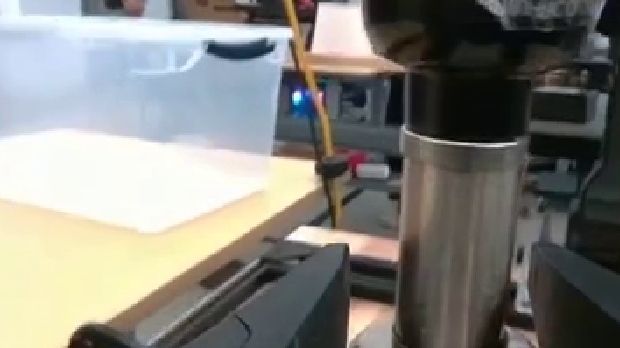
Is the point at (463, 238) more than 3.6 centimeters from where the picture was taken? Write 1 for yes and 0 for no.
1
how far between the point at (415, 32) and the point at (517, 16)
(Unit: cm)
1.3 centimeters
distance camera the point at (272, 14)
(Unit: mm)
2559 millimeters
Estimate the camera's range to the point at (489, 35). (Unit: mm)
69 millimeters
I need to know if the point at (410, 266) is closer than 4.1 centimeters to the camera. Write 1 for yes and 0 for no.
0
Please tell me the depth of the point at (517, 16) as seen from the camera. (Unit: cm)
6.8 centimeters
